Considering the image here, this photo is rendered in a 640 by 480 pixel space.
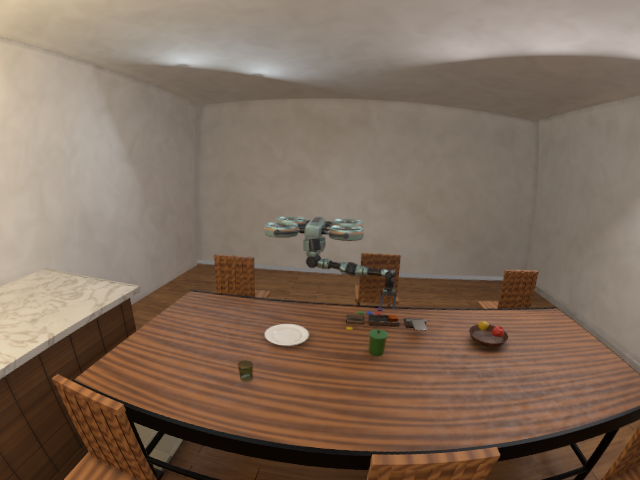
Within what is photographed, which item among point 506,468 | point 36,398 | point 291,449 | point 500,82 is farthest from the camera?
point 500,82

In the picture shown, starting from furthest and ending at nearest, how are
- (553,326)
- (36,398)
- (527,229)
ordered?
1. (527,229)
2. (553,326)
3. (36,398)

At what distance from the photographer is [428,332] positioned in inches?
71.16

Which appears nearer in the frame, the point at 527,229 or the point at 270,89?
the point at 270,89

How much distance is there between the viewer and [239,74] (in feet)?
12.44

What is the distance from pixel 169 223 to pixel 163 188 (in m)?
0.63

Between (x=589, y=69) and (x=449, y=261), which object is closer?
(x=589, y=69)

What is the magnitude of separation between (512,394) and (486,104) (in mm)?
4883

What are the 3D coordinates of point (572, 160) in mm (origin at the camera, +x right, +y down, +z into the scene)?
(4099, -1291, 3695)

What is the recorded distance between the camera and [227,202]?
19.618 ft

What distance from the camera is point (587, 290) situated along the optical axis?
10.792 feet

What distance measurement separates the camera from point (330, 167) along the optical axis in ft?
18.44

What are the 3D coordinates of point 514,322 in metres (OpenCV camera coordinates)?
(1.406, 0.597, 1.863)

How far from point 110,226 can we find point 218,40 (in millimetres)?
2648

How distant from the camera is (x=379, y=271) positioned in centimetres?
205.2

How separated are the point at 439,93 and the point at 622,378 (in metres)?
4.51

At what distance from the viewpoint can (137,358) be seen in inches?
53.33

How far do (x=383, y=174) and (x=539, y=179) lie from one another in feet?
10.24

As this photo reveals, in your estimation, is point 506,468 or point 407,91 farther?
point 407,91

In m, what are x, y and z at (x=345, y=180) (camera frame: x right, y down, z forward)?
(0.475, -1.107, 5.640)

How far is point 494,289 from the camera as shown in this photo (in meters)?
4.93

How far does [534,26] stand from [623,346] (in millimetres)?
3785

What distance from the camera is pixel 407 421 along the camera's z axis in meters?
1.06
